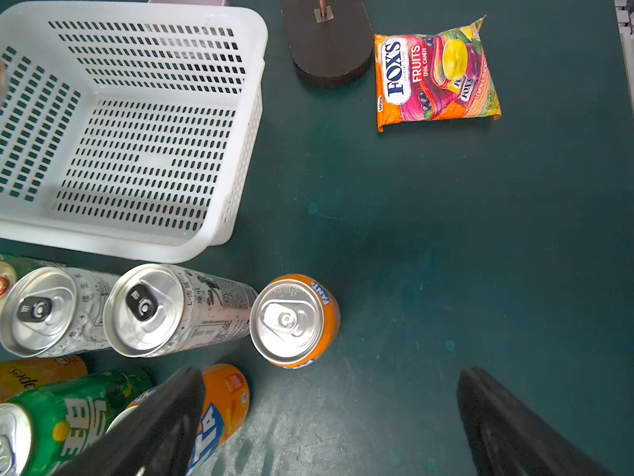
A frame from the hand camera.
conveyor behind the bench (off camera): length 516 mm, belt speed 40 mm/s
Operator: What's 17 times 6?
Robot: 17 times 6 is 102.
Operator: How far are the Fanta can near (294, 319) and the spot at (472, 177) from each other, in cm? Reply in plain English.
Robot: Close to 28.1cm.
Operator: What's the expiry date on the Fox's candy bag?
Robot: I can't tell the expiry date from this photo.
Operator: Guess how far the Fanta can near (294, 319) is from the lens. I need it in cm. Reply in plain English.
Robot: It's 20.2cm away.
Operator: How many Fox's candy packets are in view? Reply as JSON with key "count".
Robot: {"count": 1}
Operator: Depth comparison between the spot at (317, 407) and the spot at (184, 346): which is farther? Reply in plain English.
Robot: I think the spot at (317, 407).
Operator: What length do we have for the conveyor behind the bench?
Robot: The conveyor's length is given as 516 mm.
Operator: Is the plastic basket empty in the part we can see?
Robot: Yes, looks empty.
